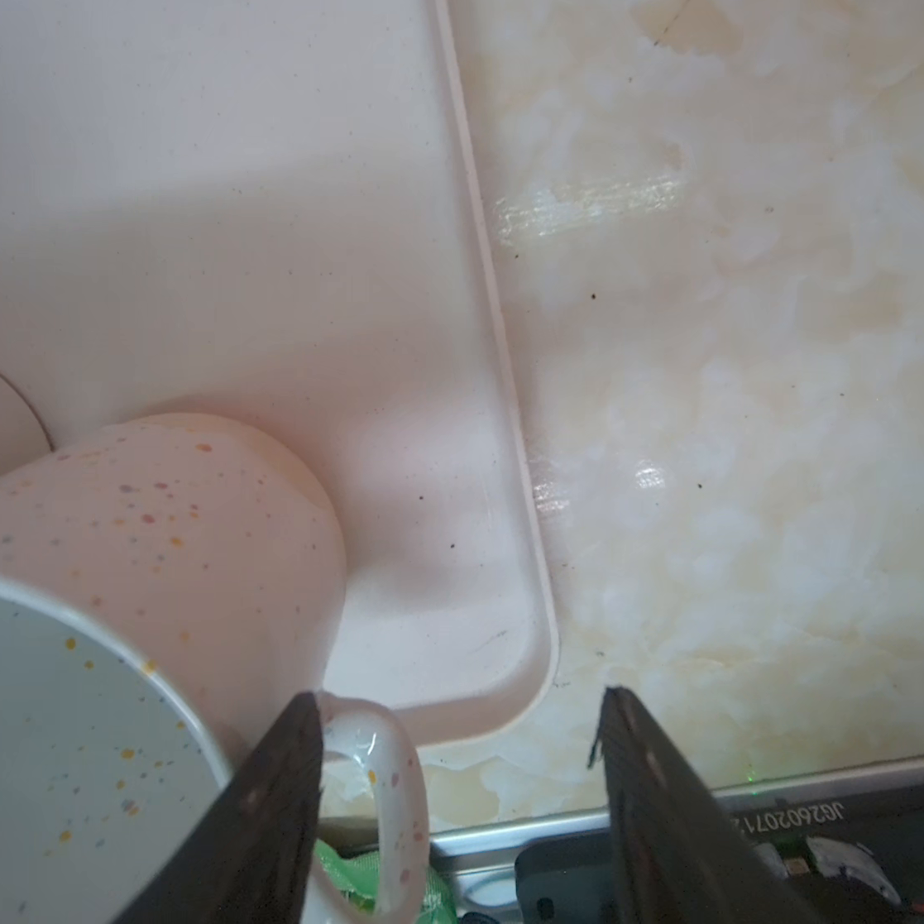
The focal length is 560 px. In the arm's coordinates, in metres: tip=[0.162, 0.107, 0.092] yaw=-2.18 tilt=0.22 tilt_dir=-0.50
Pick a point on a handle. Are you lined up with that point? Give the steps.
Handle: at (372, 725)
Where the gripper would land: (464, 515)
Offset right in the picture ≈ -0.017 m
Offset up in the picture ≈ -0.007 m
Picture right, in the arm's axes = (cos(yaw), sin(yaw)) = (cos(-2.18), sin(-2.18)) = (-0.572, -0.820)
Picture up, in the arm's axes = (-sin(yaw), cos(yaw)) = (0.820, -0.572)
Move = offset right · picture right + offset up · picture up = -0.017 · (-0.572, -0.820) + (-0.007) · (0.820, -0.572) = (0.004, 0.018) m
Target = tip + move = (0.162, 0.107) + (0.004, 0.018) = (0.166, 0.125) m
Length of the move = √(0.004² + 0.018²) = 0.018 m
Lined up (within 0.02 m)? 0.018 < 0.02, so yes
